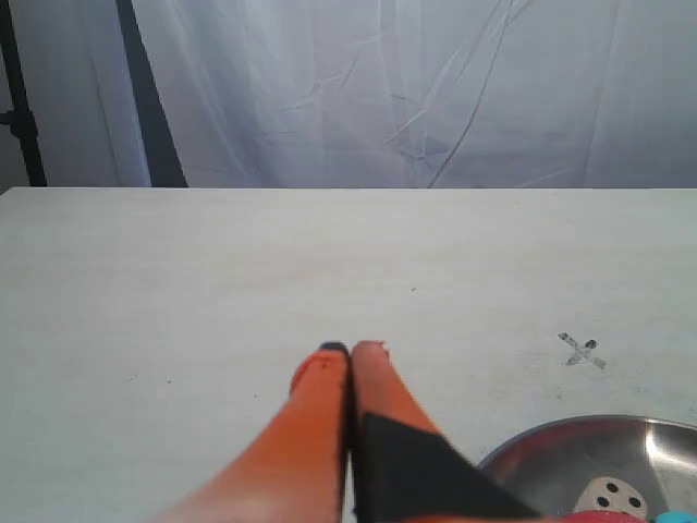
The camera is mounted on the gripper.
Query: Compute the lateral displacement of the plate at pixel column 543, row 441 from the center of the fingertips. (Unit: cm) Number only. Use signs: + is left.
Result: -11.7
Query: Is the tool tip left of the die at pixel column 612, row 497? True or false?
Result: True.
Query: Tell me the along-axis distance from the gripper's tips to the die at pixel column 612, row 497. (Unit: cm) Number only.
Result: 10.7
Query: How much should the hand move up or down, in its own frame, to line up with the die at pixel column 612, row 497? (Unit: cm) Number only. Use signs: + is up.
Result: -14.5
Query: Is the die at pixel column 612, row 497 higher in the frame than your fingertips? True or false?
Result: False.
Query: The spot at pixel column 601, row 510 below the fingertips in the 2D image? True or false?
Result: True.
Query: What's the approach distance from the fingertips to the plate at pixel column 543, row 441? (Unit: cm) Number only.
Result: 16.1
